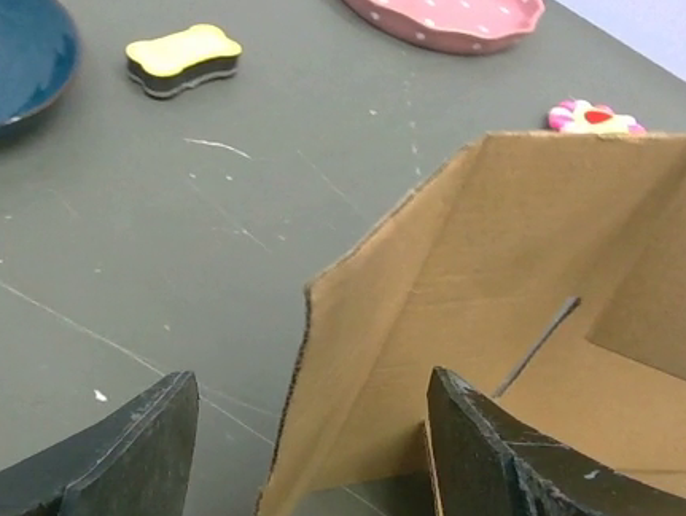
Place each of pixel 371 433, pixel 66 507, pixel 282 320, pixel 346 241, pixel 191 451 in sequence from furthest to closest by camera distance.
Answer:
pixel 346 241 → pixel 282 320 → pixel 371 433 → pixel 191 451 → pixel 66 507

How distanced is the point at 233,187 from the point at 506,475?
0.981 ft

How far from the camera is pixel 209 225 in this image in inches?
13.36

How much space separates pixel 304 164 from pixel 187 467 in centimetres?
28.0

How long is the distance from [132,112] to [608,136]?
0.31 m

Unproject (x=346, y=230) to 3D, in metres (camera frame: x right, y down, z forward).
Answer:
(0.001, -0.016, 0.363)

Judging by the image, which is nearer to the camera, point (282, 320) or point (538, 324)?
point (538, 324)

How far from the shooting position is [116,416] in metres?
0.11

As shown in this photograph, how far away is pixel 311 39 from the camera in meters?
0.49

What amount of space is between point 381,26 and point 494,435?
47.1cm

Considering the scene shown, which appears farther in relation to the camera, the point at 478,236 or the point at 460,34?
the point at 460,34

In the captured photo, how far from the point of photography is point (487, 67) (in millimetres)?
527

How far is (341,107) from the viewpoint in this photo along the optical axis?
44.1 centimetres

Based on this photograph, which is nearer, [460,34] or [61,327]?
[61,327]

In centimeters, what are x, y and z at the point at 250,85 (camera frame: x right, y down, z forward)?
(-6.4, -11.7, 43.2)

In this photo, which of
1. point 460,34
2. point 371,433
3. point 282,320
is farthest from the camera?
point 460,34

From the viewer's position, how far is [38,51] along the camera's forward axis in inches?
14.43

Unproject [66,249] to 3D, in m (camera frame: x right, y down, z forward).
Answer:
(-0.139, -0.004, 0.304)

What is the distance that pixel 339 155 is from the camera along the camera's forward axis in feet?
1.34

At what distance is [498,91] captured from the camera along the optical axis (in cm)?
50.7

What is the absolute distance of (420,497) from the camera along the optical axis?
267 mm

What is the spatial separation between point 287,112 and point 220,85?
4.9 cm

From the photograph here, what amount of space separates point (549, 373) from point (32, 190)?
27.1cm
